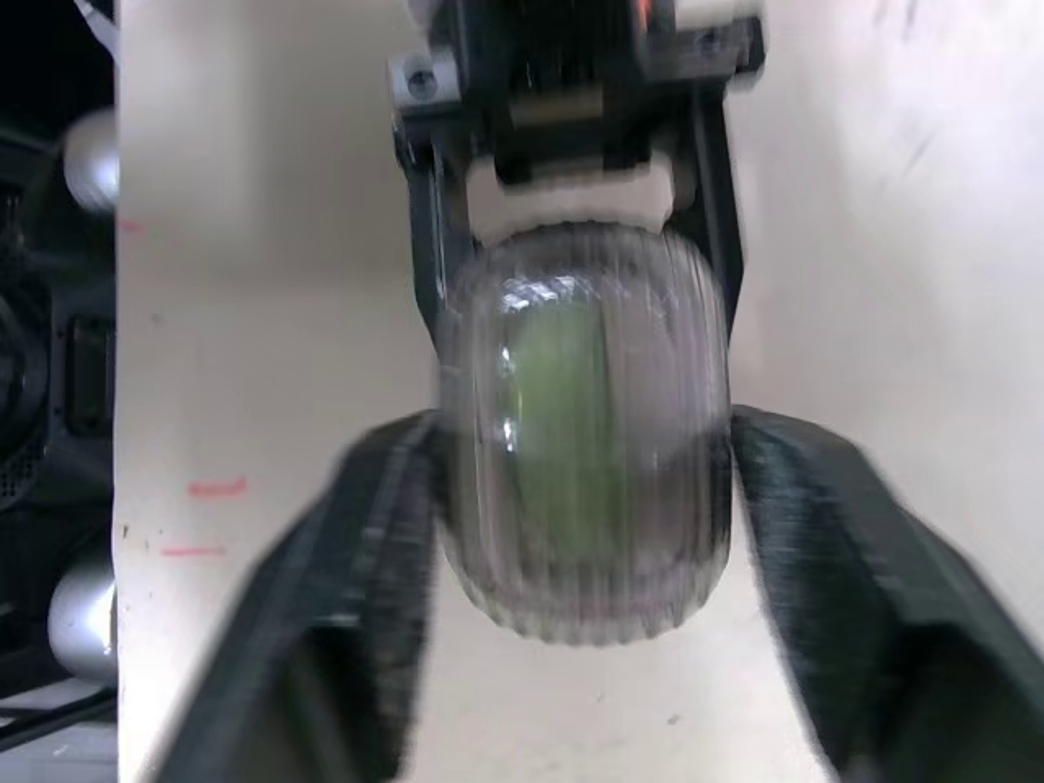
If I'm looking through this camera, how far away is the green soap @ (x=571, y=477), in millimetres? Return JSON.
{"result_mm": 91}
